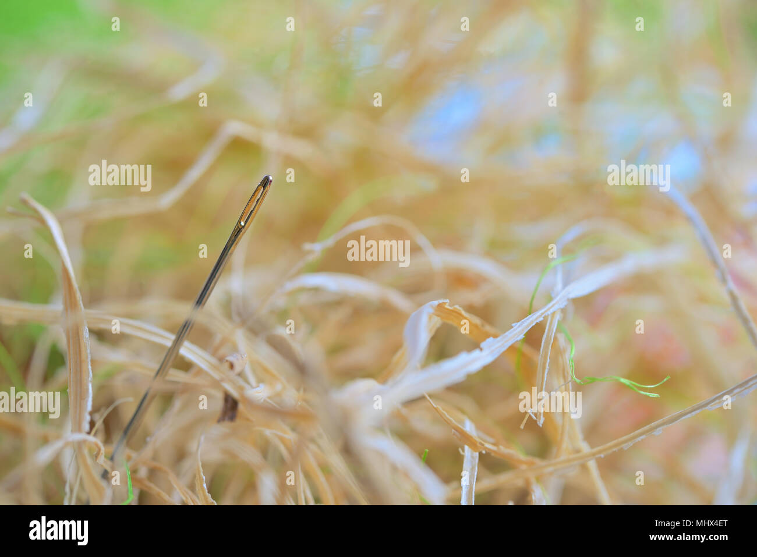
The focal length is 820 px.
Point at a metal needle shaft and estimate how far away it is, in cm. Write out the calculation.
Location: (196, 308)
Edge pixels: (105, 476), (269, 176)
Size in pixels = sqrt((269 - 105)^2 + (476 - 176)^2) = 342 px
Real size ≈ 4.0 cm
Distance from the camera = focal length * real size / size in pixels = 820 * 4.0 / 342 = 9.6 cm
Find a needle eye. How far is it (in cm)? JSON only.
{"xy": [255, 201], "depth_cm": 9.6}
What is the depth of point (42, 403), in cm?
14.0
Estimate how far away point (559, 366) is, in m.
0.111
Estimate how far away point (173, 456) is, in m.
0.138
